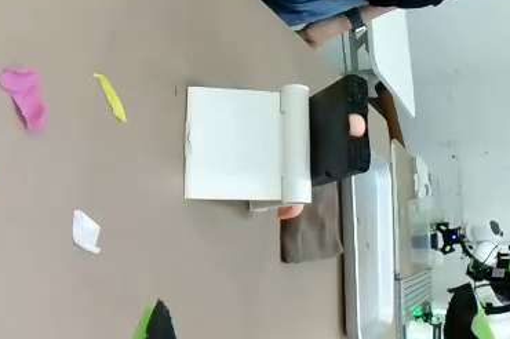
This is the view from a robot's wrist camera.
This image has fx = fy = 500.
Q1. Not the length, the width: how wide is the white stand at (247,137)? Tell me briefly.
A1. Around 0.110 m across.

Q2. Give me the depth of the white stand at (247,137). Tell me briefly.
A2. It's about 0.444 m away.

Q3. Depth to the pink scrap at (19,81), please. Tell me briefly.
A3. Its depth is about 0.277 m.

Q4. Find the distance between the white stand at (247,137) and the pink scrap at (19,81). Tell me briefly.
A4. I get 0.214 m.

